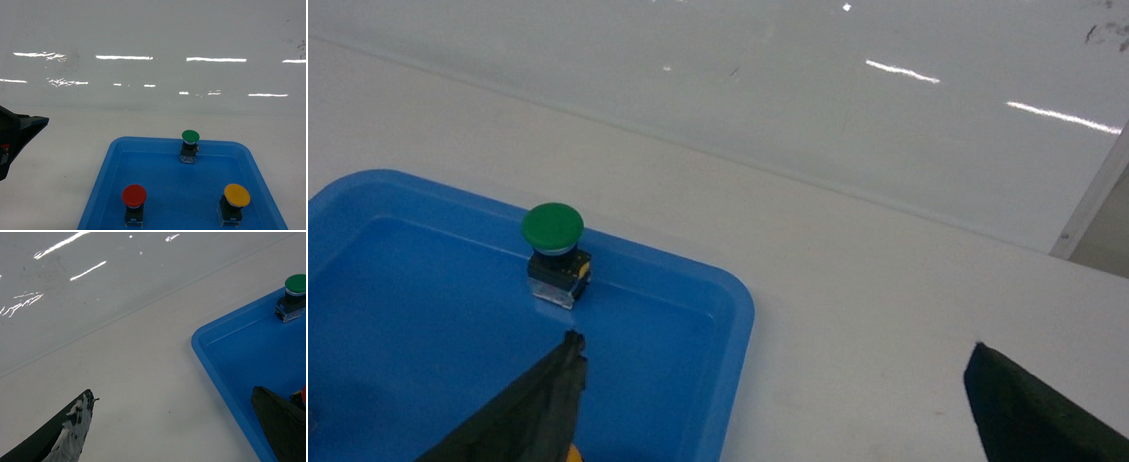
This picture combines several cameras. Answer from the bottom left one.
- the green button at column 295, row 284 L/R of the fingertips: right
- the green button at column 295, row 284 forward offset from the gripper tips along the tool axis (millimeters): 223
